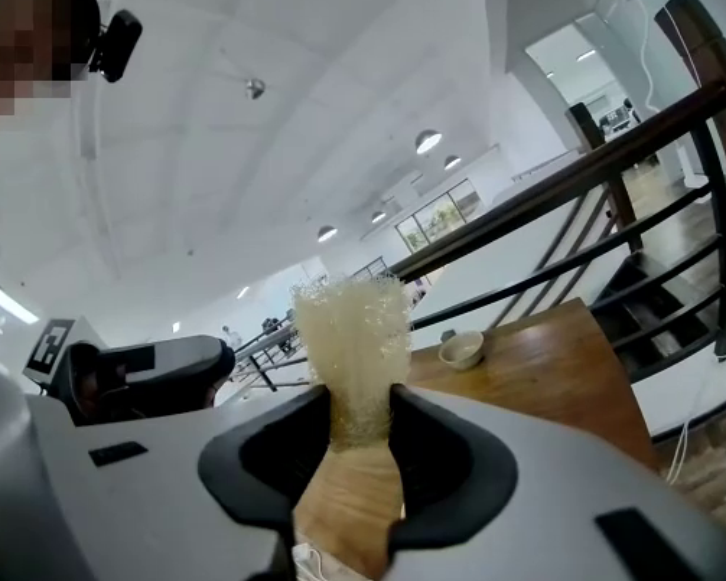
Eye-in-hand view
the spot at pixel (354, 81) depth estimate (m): 2.53
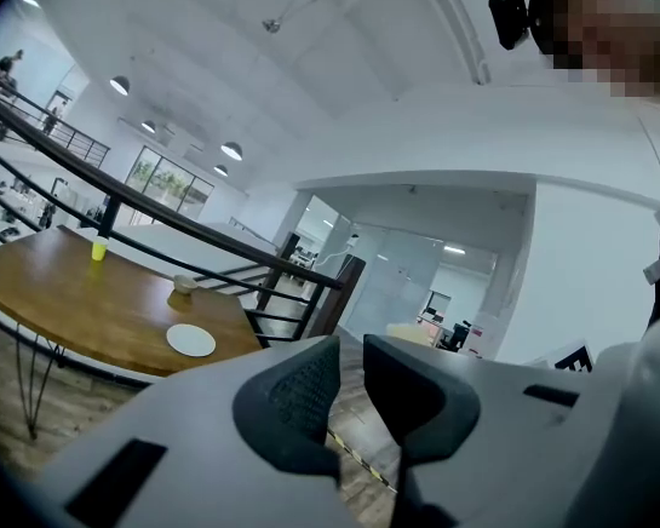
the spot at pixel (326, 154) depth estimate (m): 2.79
